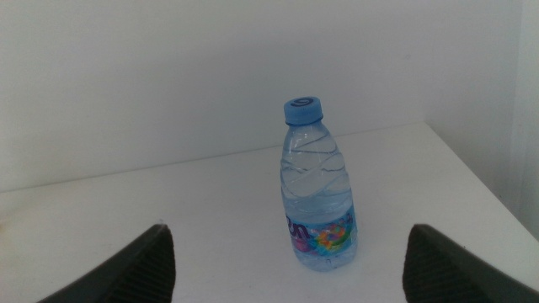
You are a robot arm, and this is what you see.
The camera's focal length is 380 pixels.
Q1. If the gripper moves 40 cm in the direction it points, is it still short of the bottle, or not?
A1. No.

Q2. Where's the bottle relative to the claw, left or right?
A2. Right.

